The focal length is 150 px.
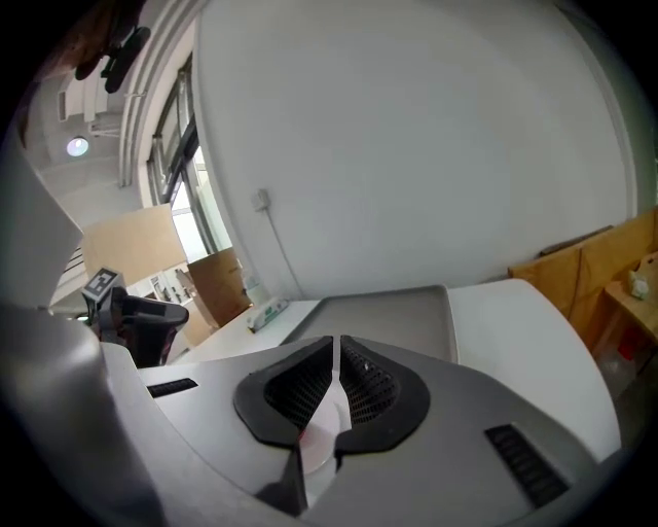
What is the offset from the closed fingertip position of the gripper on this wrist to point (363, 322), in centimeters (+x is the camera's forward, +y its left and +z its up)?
(26.2, -8.0, -9.8)

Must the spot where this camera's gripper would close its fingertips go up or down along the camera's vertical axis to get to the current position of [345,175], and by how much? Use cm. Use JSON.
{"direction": "up", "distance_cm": 36.0}

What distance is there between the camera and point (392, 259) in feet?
1.826

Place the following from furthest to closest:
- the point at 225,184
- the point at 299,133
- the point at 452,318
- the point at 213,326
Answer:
1. the point at 213,326
2. the point at 225,184
3. the point at 299,133
4. the point at 452,318

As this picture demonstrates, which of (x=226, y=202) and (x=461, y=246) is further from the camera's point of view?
(x=226, y=202)

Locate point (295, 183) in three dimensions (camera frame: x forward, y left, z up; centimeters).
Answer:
(59.3, 16.1, 32.5)

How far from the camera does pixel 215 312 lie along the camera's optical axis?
792 millimetres

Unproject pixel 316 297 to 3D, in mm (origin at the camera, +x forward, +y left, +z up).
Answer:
(788, 94, -186)

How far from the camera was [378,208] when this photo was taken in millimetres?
510

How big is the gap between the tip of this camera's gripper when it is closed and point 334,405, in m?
0.206

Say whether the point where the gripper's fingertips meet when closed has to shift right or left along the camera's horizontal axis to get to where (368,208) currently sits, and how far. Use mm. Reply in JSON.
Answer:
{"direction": "right", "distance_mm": 128}

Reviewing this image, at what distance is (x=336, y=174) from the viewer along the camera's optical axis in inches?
20.38

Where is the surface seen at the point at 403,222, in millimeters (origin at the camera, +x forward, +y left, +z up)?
(494, -235, 134)

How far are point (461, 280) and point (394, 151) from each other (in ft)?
1.644

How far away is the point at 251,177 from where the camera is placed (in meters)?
0.665

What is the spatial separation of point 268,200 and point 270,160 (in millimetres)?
185

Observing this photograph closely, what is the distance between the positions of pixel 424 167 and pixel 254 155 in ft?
2.389

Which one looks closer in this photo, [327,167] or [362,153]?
[362,153]

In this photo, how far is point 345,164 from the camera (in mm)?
491

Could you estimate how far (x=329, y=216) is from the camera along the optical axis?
0.593m

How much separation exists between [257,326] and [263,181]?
641mm

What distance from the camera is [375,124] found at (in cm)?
39.9

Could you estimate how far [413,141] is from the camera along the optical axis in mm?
381

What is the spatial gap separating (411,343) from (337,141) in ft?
2.068

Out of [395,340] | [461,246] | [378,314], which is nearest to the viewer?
[395,340]

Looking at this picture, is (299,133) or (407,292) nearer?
(407,292)

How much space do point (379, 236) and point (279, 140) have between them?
58.2 cm
